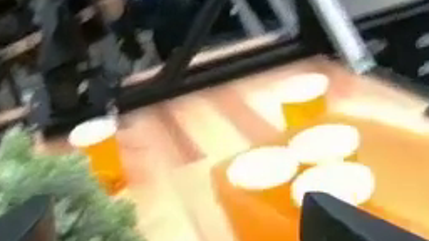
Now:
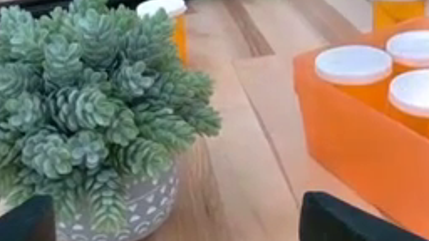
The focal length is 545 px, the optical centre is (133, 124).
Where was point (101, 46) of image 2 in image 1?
[25, 191]
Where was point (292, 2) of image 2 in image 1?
[217, 105]
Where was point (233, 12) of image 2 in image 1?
[166, 121]
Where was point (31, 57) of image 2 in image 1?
out of view
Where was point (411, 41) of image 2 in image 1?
[313, 137]
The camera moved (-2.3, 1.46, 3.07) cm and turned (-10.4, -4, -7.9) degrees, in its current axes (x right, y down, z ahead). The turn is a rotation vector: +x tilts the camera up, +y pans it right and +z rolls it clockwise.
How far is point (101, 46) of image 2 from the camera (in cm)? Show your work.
In image 1: (25, 191)
Lens distortion: small
With the camera's turn undone = (25, 191) rotated by (10.4, 4, 7.9) degrees = (63, 79)
Parallax in x = 63 - 101 = -38 px
Pixels from centre = 63 - 133 = -70 px
Depth = (focal length * move right - pixels from centre * move ahead) / parallax = (545 * (-2.3) - (-70) * 3.07) / (-38) = (-1253.5 - (-214.9)) / (-38) = -1038.6 / (-38) = 27.3 cm
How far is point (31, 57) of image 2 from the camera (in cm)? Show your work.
In image 1: out of view, so can't triangulate
Estimated depth ≈ 27.0 cm
